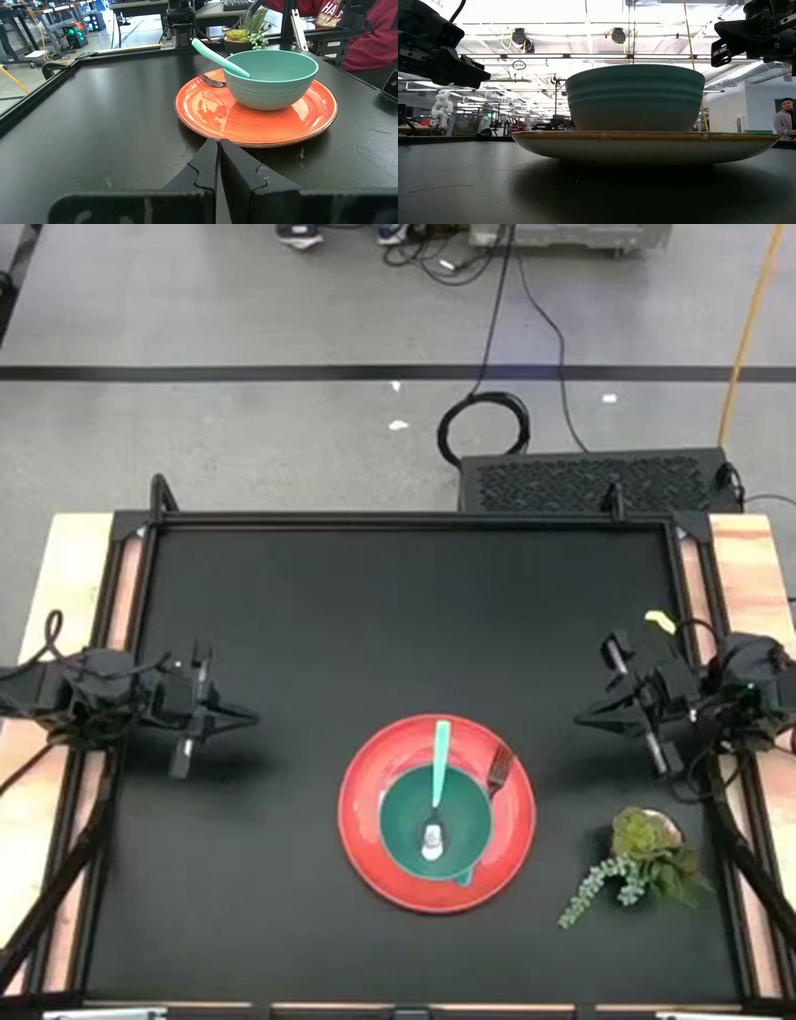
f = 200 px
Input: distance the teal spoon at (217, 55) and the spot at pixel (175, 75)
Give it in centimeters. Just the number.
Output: 22.9
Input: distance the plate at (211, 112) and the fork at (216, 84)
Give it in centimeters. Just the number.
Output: 9.4
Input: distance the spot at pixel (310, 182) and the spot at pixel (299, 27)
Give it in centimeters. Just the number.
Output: 58.1
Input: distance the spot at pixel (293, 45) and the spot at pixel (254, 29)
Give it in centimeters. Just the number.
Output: 18.9
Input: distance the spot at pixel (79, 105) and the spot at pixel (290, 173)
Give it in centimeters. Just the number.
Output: 43.2
